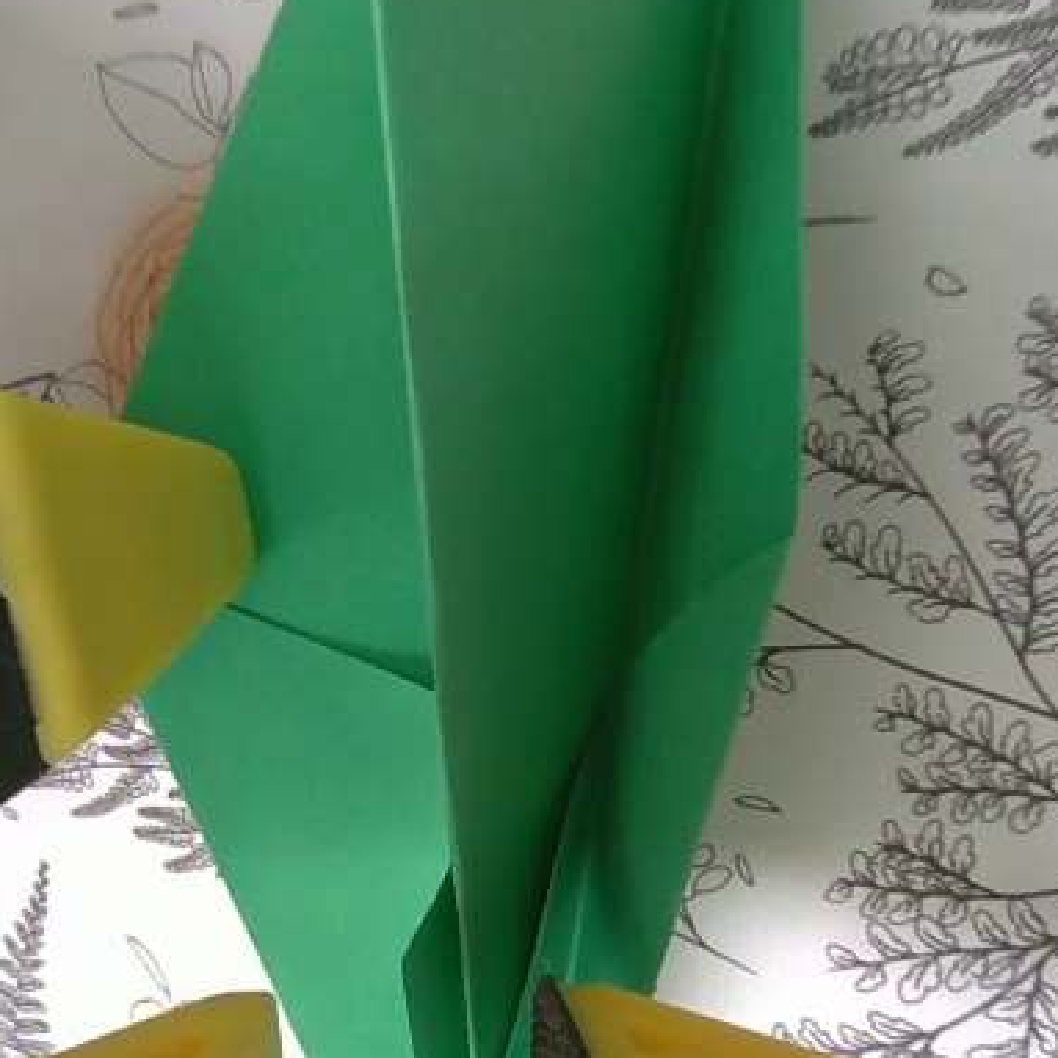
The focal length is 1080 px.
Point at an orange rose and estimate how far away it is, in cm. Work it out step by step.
Position in the image: (136, 291)
Edges: (106, 371), (171, 204)
Span in the image = sqrt((171 - 106)^2 + (371 - 204)^2) = 179 px
Physical span ≈ 2.6 cm
Distance from the camera = focal length * physical span / span in the image = 1080 * 2.6 / 179 = 15.7 cm
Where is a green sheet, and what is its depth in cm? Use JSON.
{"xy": [482, 319], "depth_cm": 8.6}
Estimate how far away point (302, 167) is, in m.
0.120
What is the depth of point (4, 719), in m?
0.096
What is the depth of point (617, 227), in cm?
9.9
